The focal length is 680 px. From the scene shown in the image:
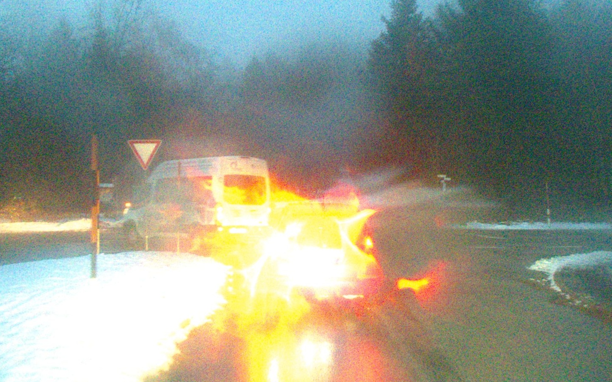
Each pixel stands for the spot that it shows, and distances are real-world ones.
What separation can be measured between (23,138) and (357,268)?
32743 mm

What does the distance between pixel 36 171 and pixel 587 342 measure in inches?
1445

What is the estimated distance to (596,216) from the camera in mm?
42773

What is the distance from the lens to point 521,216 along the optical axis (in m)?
41.7

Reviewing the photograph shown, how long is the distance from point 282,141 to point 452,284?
512 cm

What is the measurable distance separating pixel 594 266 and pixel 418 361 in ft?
34.4

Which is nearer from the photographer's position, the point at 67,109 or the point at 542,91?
the point at 67,109

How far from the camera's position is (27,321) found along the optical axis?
743 cm

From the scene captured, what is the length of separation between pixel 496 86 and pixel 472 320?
1788 inches

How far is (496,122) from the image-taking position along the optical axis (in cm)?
4907

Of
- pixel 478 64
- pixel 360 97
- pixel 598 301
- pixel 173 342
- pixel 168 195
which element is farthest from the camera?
pixel 360 97

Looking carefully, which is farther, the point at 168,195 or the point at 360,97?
the point at 360,97

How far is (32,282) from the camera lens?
10169 mm

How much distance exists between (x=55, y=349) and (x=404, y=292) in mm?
6672

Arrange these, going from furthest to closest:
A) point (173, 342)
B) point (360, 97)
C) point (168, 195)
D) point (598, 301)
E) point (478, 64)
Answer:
point (360, 97) → point (478, 64) → point (168, 195) → point (598, 301) → point (173, 342)

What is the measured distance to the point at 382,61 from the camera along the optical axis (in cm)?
5436

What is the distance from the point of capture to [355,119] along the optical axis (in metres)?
57.4

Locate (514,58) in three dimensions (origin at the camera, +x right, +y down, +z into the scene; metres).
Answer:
(15.77, -9.57, 51.05)

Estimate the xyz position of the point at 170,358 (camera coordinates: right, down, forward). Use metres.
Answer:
(-1.26, 1.50, 6.44)

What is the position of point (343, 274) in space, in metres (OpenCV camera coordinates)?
(0.52, 1.10, 9.42)

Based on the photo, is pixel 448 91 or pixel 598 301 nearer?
pixel 598 301

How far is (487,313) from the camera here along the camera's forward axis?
31.1 feet

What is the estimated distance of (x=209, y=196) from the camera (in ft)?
64.2
